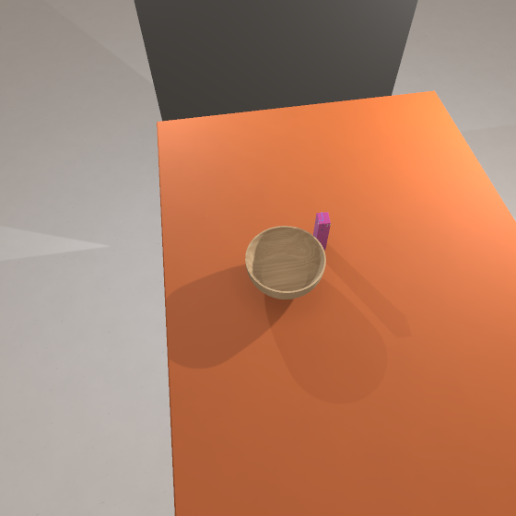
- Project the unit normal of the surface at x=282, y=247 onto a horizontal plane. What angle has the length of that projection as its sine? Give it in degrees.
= 50
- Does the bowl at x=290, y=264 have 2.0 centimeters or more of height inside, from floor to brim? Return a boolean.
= True
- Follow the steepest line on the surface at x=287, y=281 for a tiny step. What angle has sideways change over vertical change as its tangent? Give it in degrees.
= 90
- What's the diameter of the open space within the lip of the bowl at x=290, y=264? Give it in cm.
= 10.3
